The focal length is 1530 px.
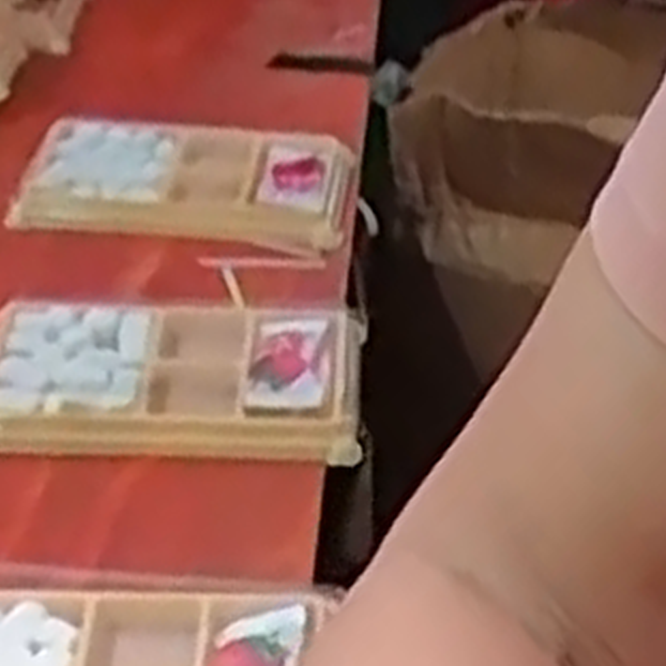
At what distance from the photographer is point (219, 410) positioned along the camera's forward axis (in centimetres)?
54.0

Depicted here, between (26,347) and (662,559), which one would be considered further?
(26,347)

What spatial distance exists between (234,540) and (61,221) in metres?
0.211

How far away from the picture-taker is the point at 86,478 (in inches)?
20.64

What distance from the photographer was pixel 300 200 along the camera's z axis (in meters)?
0.659

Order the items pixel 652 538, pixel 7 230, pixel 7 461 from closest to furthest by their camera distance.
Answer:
pixel 652 538 < pixel 7 461 < pixel 7 230

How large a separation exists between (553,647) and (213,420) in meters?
0.233

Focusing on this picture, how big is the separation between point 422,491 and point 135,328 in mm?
236

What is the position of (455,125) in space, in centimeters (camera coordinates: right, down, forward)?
(5.8, -9.8, 72.0)

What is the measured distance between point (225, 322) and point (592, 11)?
1.882 ft

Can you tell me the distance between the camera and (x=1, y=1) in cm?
77.1

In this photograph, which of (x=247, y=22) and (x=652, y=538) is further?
(x=247, y=22)

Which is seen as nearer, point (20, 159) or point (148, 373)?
point (148, 373)

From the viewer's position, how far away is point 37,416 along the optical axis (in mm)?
537

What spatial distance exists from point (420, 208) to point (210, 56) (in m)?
0.150

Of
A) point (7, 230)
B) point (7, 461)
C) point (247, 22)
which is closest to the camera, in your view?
point (7, 461)

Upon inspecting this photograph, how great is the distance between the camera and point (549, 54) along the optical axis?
3.433 feet

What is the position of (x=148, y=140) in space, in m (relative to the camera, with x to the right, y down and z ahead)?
(-0.083, -0.087, 0.699)

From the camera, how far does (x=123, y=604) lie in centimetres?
46.3

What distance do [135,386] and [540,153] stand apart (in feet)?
0.857

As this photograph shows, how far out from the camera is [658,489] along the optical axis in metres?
0.313

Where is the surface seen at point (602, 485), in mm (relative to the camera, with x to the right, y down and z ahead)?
(57, 32, 321)

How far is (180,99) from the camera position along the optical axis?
783 millimetres
